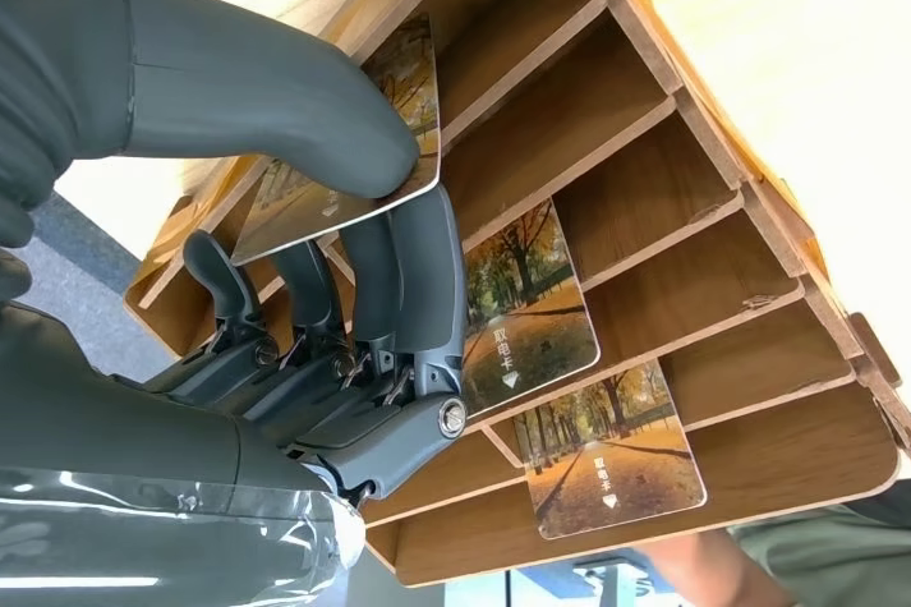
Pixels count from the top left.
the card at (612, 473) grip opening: 5.2 cm
